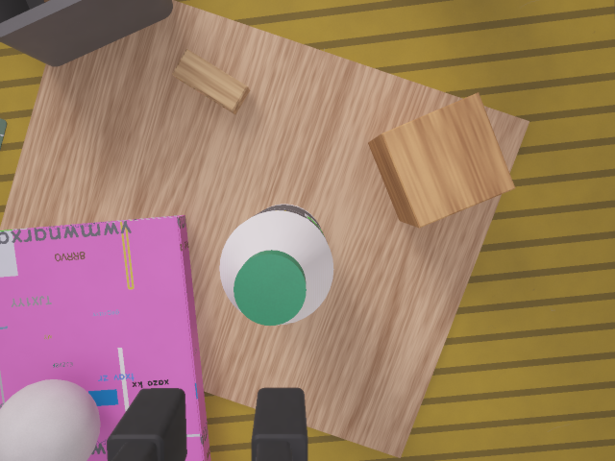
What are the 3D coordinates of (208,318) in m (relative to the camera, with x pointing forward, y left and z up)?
(0.367, 0.077, -0.068)

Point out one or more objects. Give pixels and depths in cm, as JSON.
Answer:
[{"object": "book", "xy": [88, 316], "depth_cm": 34.4}, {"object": "bottle", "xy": [277, 273], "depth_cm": 19.6}, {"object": "block", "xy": [441, 162], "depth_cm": 29.5}, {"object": "ball", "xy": [46, 424], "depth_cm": 29.1}]

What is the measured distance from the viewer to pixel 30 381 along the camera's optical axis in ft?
1.14

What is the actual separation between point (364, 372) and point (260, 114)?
21.1 cm

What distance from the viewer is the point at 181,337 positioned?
1.137 ft

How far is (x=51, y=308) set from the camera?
1.127 ft

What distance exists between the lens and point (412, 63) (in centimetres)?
35.3

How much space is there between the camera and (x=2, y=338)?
34.5cm

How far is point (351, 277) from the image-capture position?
1.197 ft

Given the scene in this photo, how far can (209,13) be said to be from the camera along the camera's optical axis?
13.62 inches

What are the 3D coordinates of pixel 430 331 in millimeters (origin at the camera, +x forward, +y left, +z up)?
(369, -94, -77)

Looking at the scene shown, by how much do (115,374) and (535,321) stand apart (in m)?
0.32

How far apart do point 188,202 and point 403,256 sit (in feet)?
0.55

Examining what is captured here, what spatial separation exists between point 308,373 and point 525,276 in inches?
7.07

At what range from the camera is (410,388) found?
14.69 inches
